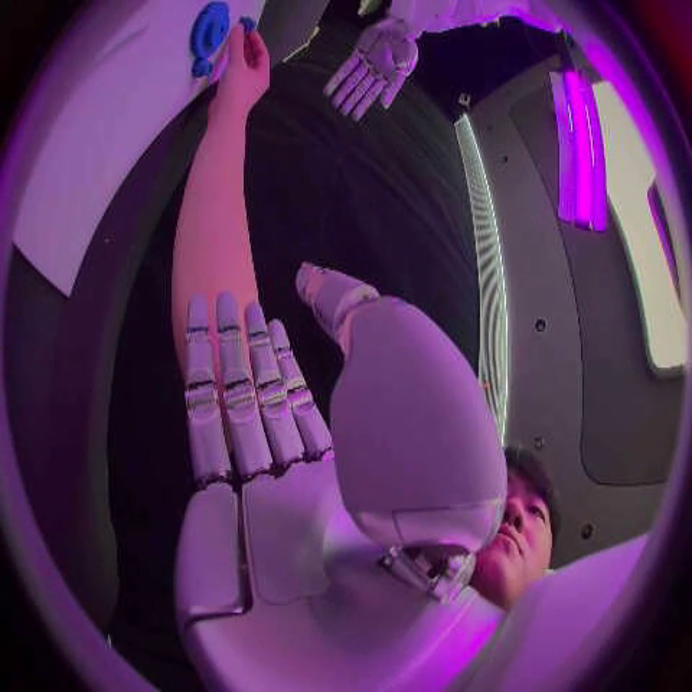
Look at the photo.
From the look of it, the surface at (280,175) is 64.3 cm from the camera.
The additional distance from the camera to the surface at (464,179), beyond the surface at (427,237), is 39.6 cm.
Looking through the camera, the surface at (382,276) is about 80.6 cm away.
The surface at (428,304) lies at a distance from the surface at (382,276) of about 29.6 cm.
The surface at (428,304) lies at roughly 91.7 cm from the camera.
The distance of the surface at (464,179) from the surface at (500,267) is about 80.6 cm.
From the viewpoint of this photo, the surface at (493,372) is 105.5 cm away.
